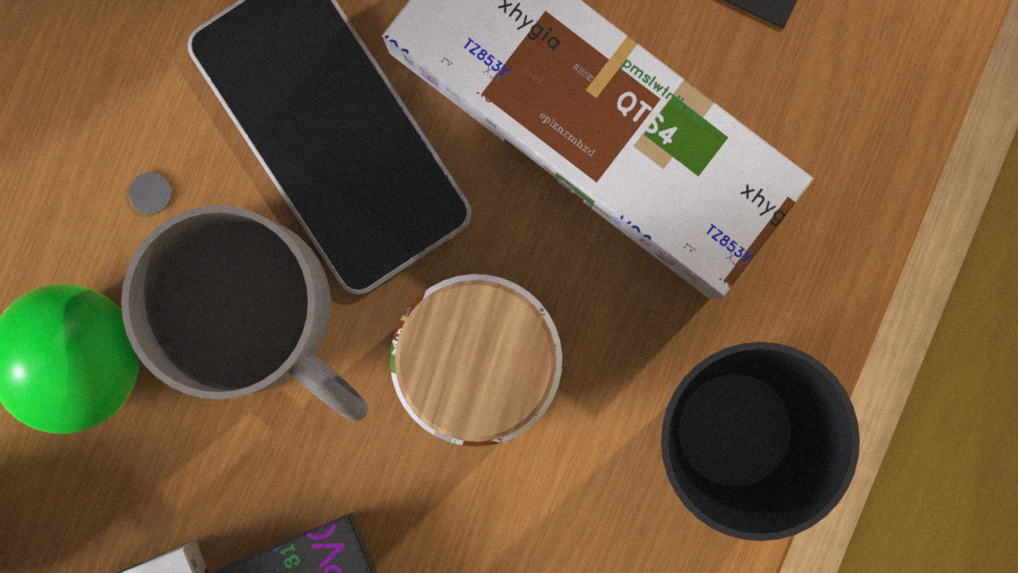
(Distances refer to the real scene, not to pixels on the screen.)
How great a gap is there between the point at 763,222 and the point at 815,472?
0.360ft

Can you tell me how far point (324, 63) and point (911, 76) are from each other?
0.885 feet

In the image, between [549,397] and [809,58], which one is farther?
[809,58]

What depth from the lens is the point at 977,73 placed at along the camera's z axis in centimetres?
105.6

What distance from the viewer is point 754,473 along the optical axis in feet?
3.44

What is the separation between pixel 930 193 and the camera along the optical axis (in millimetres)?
1055

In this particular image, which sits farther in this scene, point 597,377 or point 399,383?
point 597,377

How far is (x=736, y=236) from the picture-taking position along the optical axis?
987 mm

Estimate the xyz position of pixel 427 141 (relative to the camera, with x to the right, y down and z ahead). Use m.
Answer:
(-0.037, -0.066, 1.048)

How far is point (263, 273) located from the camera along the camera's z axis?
3.444 ft

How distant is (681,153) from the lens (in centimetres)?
98.8

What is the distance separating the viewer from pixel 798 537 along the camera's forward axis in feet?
6.51

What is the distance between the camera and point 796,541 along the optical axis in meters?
1.99

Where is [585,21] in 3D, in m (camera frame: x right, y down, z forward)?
(0.033, -0.114, 0.989)

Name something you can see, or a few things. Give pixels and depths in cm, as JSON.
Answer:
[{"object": "jar", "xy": [475, 360], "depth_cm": 90.8}, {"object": "cup", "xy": [760, 441], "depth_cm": 104.8}]

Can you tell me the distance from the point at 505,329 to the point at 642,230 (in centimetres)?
10.6

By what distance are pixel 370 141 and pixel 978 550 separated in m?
0.65
